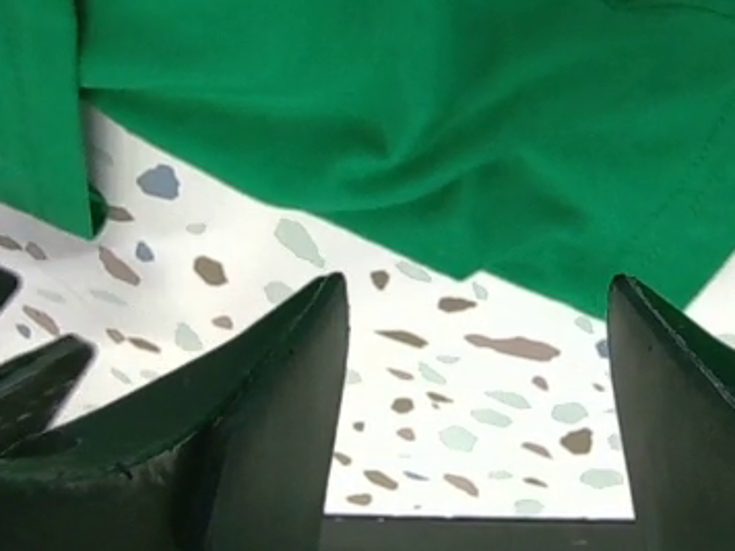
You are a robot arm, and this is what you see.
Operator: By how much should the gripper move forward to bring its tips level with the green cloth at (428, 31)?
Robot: I'd say 4.4 cm.
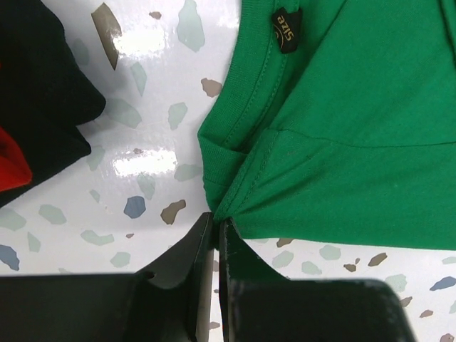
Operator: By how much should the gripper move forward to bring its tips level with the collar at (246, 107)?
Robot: I'd say 4.0 cm.
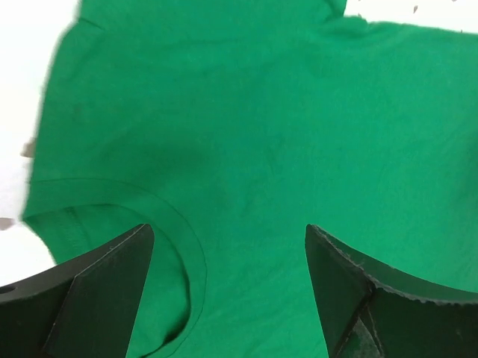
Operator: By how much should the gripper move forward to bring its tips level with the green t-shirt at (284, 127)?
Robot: I'd say 12.2 cm.
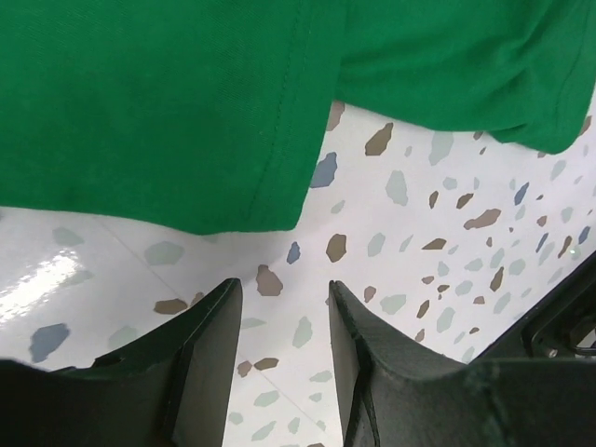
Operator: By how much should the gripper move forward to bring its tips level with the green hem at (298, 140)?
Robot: I'd say 4.4 cm.
